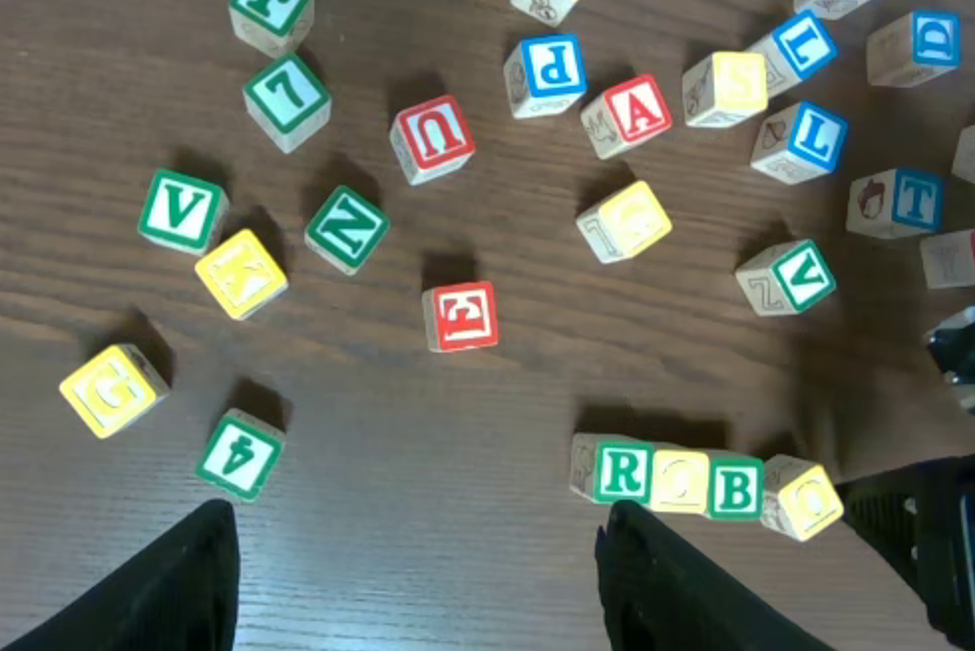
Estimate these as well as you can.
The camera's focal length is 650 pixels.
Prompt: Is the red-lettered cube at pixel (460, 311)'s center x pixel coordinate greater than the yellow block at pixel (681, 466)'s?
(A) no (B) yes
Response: A

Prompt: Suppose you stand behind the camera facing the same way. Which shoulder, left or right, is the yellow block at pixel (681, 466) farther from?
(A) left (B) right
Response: A

